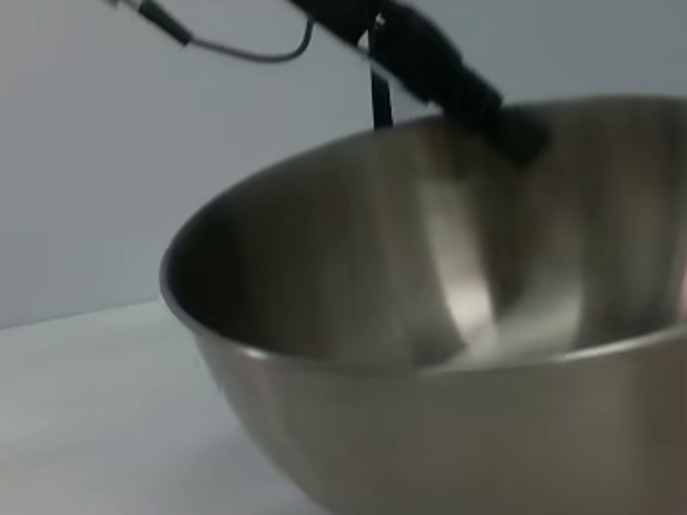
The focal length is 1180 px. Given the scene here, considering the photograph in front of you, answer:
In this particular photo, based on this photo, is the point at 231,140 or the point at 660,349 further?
the point at 231,140

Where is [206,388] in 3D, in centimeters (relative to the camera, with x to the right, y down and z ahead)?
(-7.7, 7.4, 66.8)

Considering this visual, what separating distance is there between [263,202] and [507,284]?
103 millimetres

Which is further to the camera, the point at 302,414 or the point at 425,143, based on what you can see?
the point at 425,143

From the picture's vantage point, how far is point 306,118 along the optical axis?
0.97 metres

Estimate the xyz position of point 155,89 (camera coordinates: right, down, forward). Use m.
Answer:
(-0.142, -0.127, 0.894)

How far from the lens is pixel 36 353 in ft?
2.58

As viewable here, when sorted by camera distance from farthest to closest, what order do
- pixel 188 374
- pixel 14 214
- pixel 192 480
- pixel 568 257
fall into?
pixel 14 214, pixel 188 374, pixel 192 480, pixel 568 257

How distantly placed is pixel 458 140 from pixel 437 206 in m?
0.03

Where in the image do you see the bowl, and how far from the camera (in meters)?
(543, 374), 0.290 meters

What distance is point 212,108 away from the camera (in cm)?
92.1

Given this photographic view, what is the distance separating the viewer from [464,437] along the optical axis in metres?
0.30

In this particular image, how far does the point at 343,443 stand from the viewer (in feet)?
1.05

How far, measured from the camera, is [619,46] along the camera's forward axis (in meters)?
0.77

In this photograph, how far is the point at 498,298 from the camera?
471 millimetres

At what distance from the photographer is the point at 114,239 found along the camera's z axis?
898mm

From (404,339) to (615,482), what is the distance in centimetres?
17.1

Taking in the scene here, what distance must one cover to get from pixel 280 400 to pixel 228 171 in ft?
2.06
